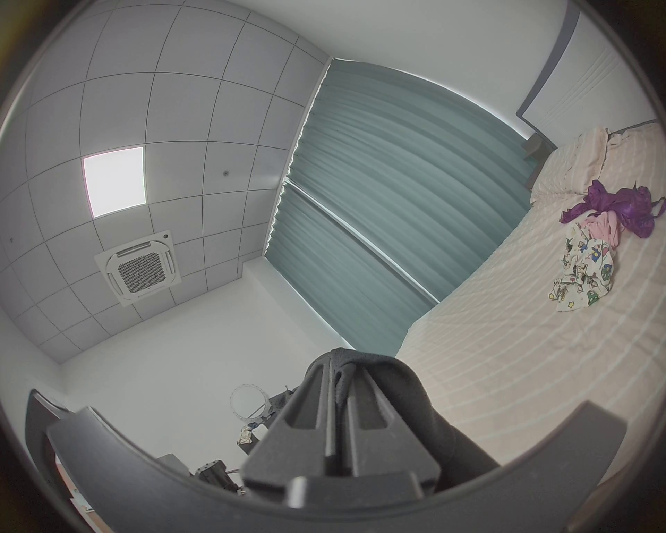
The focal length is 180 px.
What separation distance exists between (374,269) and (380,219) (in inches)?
23.49

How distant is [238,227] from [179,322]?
70.15 inches

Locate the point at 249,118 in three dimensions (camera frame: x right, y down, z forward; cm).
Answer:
(-87.7, -157.5, 146.8)

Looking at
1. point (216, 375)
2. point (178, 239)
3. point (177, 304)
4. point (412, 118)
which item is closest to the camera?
point (412, 118)

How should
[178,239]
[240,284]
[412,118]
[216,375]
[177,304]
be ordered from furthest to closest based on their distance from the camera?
[240,284]
[177,304]
[216,375]
[178,239]
[412,118]

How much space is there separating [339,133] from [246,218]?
173.9 cm

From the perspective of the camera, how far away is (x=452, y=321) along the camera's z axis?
100.0 centimetres

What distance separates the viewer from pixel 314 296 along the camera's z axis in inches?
116.24

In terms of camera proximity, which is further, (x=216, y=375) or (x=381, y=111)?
(x=216, y=375)

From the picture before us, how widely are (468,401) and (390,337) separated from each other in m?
1.985

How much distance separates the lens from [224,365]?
2140 mm

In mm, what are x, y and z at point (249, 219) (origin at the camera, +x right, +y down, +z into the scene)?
(-1258, -719, 2541)

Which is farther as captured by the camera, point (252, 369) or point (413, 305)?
point (252, 369)

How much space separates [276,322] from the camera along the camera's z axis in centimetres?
290.9

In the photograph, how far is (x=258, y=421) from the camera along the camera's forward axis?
70.18 inches

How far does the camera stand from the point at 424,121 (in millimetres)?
1288

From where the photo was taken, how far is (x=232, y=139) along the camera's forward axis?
1.510 metres

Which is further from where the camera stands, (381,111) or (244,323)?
(244,323)

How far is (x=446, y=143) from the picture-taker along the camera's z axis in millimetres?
1259

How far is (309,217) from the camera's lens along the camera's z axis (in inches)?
96.88

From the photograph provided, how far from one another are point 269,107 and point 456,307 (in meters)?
2.608

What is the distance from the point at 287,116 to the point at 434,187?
188.6 centimetres

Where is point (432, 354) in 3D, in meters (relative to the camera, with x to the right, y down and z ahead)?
(0.590, 0.519, 0.919)
